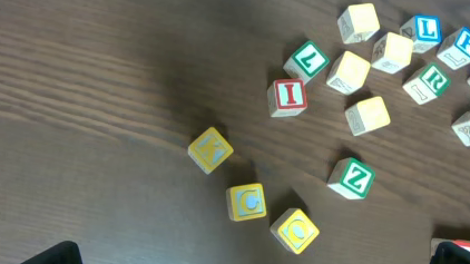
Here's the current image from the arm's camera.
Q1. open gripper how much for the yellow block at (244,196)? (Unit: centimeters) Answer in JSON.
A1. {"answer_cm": 3.4}

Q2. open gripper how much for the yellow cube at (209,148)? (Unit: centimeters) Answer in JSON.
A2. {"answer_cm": 3.2}

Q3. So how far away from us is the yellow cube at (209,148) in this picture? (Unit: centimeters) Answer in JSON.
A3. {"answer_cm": 32.5}

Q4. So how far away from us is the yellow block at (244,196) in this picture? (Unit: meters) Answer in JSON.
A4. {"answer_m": 0.323}

